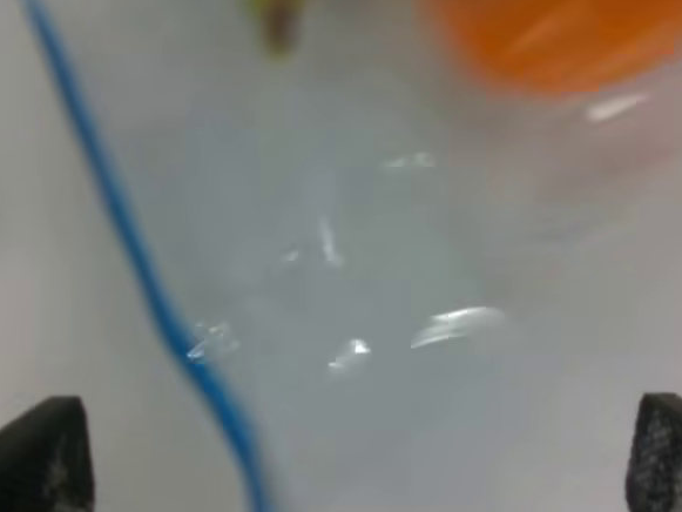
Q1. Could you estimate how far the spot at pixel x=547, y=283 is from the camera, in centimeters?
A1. roughly 23.4 cm

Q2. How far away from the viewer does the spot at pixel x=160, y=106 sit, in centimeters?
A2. roughly 33.1 cm

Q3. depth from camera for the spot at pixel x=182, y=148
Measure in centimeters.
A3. roughly 32.6 cm

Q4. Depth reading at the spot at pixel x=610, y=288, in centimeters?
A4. roughly 22.3 cm

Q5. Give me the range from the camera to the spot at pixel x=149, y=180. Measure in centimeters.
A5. roughly 34.1 cm

